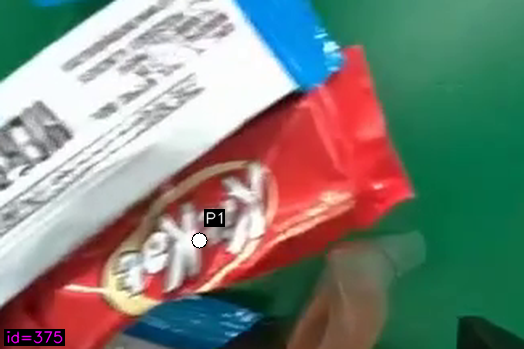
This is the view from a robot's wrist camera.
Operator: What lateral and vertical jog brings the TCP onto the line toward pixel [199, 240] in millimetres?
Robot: 34 mm left; 25 mm up.
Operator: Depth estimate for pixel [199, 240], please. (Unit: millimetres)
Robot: About 94 mm.
